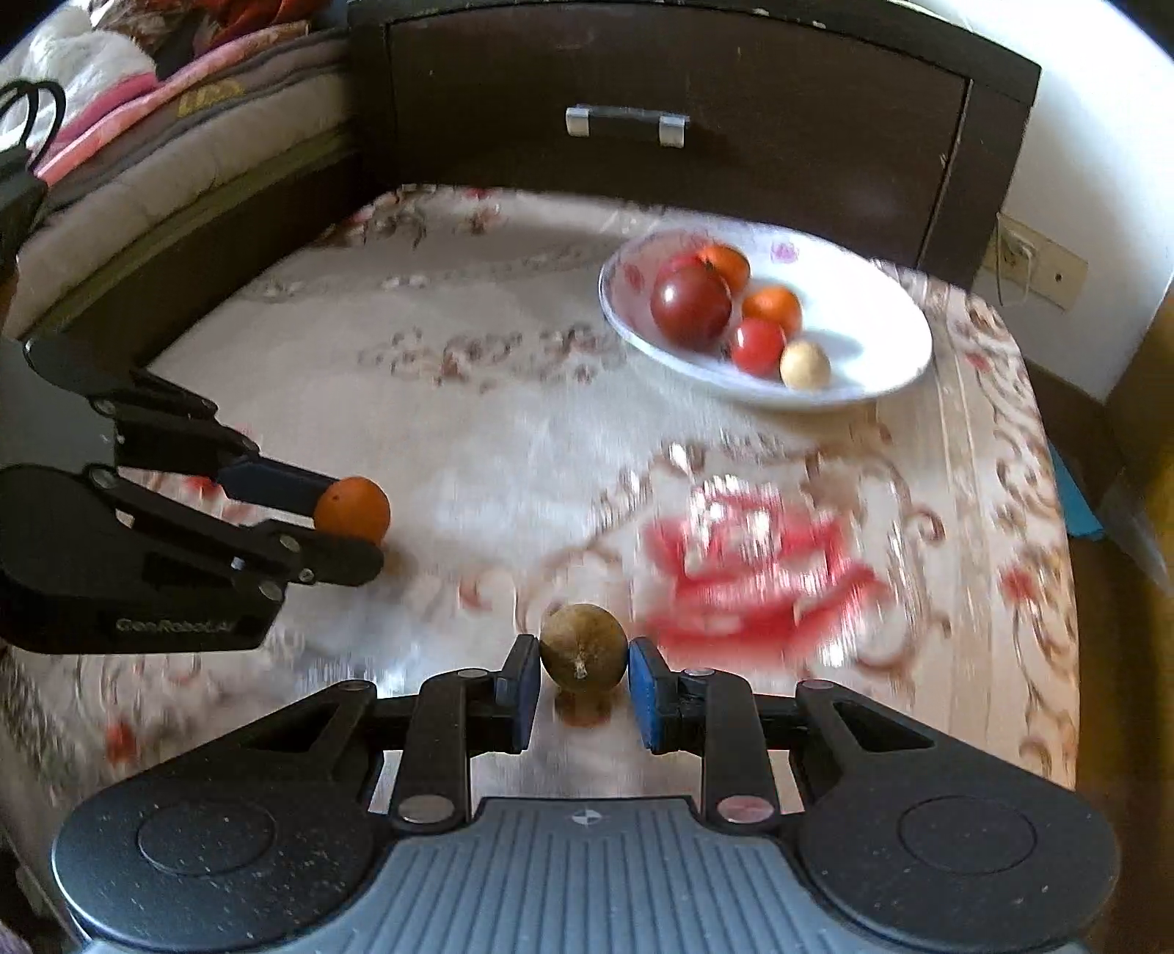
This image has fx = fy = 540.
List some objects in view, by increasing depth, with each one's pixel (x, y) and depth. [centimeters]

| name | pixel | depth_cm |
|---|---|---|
| beige ball | [804, 365] | 23.3 |
| red ball | [758, 346] | 24.4 |
| red ball | [691, 305] | 24.9 |
| white plate | [877, 341] | 26.6 |

